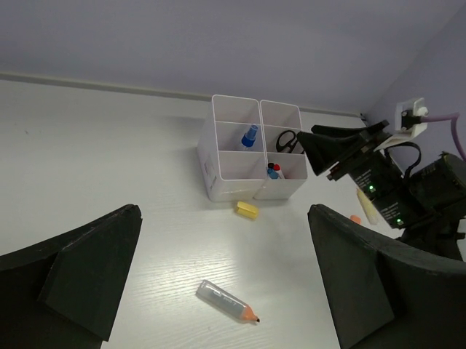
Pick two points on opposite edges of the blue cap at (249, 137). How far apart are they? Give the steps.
Real size: about 4.1 cm
Edges: (245, 146), (255, 125)
Apparent size = sqrt((255 - 245)^2 + (146 - 125)^2) = 23 px
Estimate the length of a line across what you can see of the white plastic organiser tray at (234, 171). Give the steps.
Real size: about 18.7 cm
Edges: (249, 99), (253, 197)
Apparent size = sqrt((253 - 249)^2 + (197 - 99)^2) = 98 px
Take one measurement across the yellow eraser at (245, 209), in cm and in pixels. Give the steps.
Real size: about 4.1 cm
Edges: (237, 206), (257, 214)
Apparent size = sqrt((257 - 237)^2 + (214 - 206)^2) = 22 px
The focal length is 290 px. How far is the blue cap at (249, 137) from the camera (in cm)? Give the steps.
Distance = focal length * real size / apparent size = 290 * 4.1 / 23 = 51.7 cm
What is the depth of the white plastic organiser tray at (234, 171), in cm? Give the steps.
Distance = focal length * real size / apparent size = 290 * 18.7 / 98 = 55.3 cm
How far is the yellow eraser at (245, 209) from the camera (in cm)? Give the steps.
Distance = focal length * real size / apparent size = 290 * 4.1 / 22 = 54.0 cm
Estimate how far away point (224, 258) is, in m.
0.466
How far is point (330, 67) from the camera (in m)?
0.774
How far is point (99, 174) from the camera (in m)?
0.474
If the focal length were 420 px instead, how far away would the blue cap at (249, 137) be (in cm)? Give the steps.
Distance = focal length * real size / apparent size = 420 * 4.1 / 23 = 74.9 cm
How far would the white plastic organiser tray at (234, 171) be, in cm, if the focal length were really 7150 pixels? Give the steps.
Distance = focal length * real size / apparent size = 7150 * 18.7 / 98 = 1364.3 cm
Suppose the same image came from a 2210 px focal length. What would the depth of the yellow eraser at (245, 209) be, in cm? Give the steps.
Distance = focal length * real size / apparent size = 2210 * 4.1 / 22 = 411.9 cm
